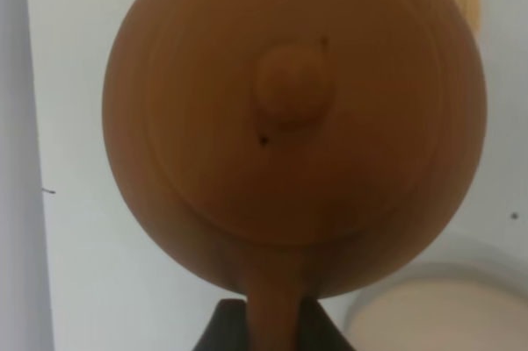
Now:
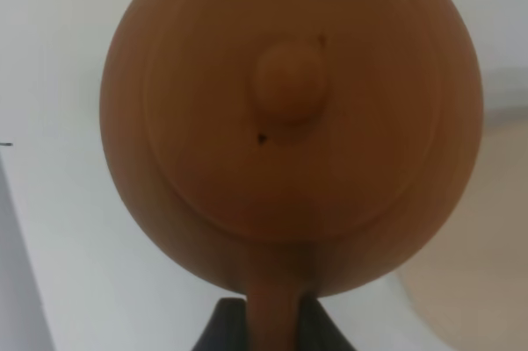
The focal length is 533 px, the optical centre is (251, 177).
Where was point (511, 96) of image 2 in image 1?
[447, 246]
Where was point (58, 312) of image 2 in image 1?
[72, 331]
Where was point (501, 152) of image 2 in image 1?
[433, 286]
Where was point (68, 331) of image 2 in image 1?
[78, 348]
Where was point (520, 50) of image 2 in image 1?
[457, 215]
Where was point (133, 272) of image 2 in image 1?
[138, 313]
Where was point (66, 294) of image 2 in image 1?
[81, 318]
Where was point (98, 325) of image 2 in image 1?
[102, 349]
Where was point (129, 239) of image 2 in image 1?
[140, 288]
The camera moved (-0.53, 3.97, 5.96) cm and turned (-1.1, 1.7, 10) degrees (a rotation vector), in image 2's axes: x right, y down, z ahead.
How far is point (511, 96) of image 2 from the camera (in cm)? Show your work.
In image 1: (447, 246)
Lens distortion: small
Corrected for the turn = (447, 246) rotated by (1.1, -1.7, -10) degrees = (437, 202)
Shift in y = 202 − 96 = 106 px
Pixels from centre = 202 − 177 = 25 px
Depth = (focal length × move down − pixels from centre × move ahead) / shift = (533 × 3.97 − 25 × 5.96) / 106 = (2116.01 − 149) / 106 = 1967.01 / 106 = 18.6 cm
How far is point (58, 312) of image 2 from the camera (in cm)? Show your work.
In image 1: (72, 331)
Lens distortion: small
Corrected for the turn = (72, 331) rotated by (1.1, -1.7, -10) degrees = (84, 352)
Shift in y = 352 − 312 = 40 px
Pixels from centre = 352 − 177 = 175 px
Depth = (focal length × move down − pixels from centre × move ahead) / shift = (533 × 3.97 − 175 × 5.96) / 40 = (2116.01 − 1043) / 40 = 1073.01 / 40 = 26.8 cm
